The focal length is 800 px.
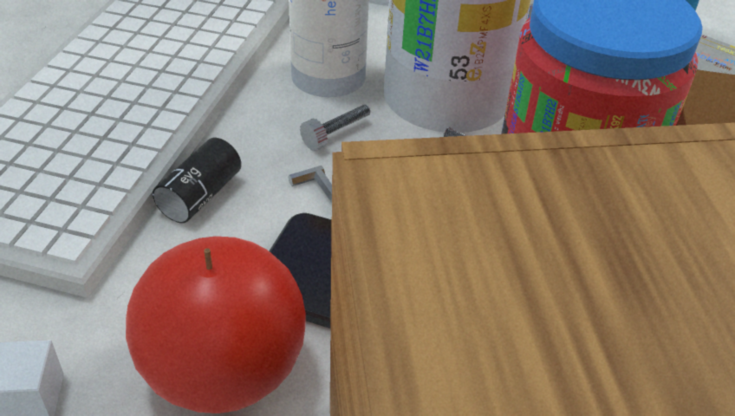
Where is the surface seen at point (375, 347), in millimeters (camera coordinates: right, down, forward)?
(2, 36, 207)

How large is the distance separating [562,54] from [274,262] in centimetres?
16.4

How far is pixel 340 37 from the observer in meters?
0.52

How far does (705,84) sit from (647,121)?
115mm

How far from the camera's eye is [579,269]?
230 millimetres

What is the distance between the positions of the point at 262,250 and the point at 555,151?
0.14m

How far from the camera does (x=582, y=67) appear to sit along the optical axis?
0.37 m

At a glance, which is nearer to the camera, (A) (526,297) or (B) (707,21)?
(A) (526,297)

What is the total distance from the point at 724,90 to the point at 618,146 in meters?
0.23

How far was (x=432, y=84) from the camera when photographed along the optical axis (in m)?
0.50

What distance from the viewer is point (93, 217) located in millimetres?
431

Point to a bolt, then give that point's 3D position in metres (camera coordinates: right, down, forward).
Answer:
(320, 133), at (-0.029, -0.046, 0.494)

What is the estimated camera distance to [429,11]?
18.57 inches

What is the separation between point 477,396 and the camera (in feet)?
0.65

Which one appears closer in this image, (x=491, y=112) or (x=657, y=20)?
(x=657, y=20)

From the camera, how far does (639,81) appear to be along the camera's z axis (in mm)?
370

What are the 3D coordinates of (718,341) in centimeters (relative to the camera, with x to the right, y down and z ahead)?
(9.3, 3.5, 21.3)

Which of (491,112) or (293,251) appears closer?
(293,251)

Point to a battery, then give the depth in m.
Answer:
(197, 180), 0.446 m
